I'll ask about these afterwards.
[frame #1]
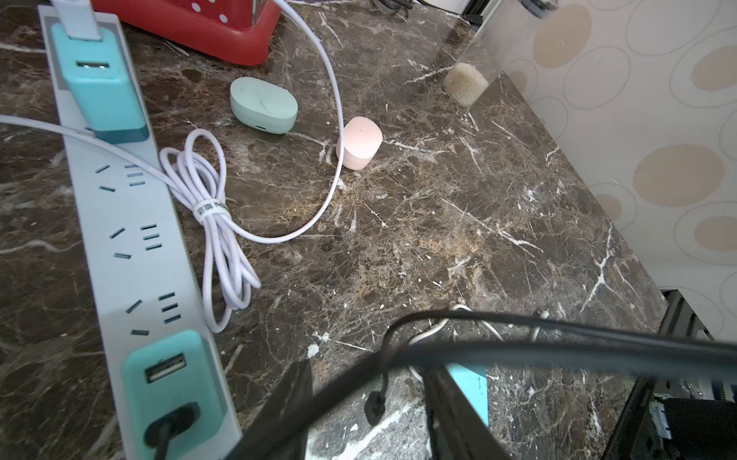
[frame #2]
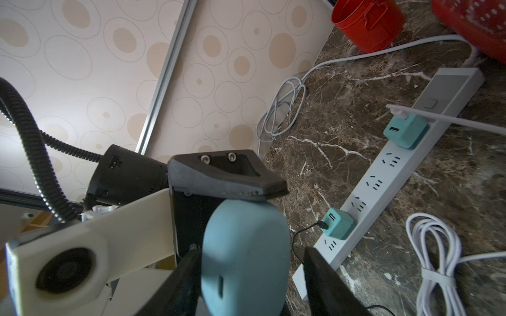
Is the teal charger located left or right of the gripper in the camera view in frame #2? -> right
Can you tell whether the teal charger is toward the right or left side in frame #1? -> left
